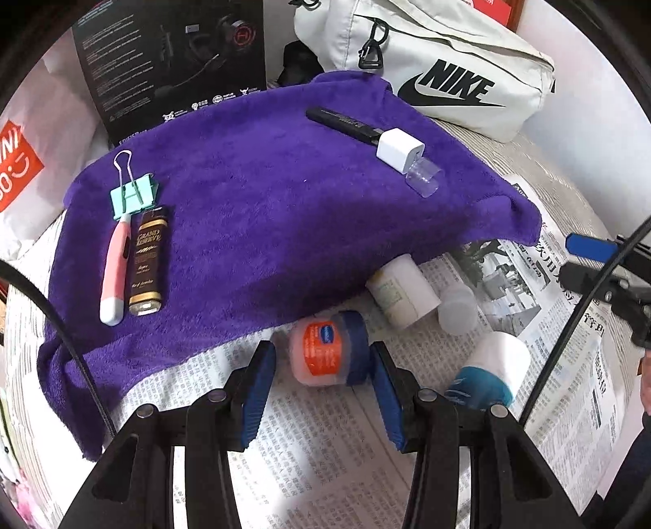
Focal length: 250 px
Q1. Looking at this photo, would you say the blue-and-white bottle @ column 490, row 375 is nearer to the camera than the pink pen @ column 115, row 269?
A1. yep

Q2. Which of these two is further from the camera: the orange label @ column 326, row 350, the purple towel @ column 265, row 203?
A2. the purple towel

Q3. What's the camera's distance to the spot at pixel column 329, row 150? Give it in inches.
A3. 7.9 in

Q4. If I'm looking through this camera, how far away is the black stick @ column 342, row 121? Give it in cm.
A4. 21.0 cm

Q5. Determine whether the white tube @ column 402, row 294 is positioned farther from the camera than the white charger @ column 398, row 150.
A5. nope

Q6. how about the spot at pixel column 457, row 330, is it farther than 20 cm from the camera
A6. nope

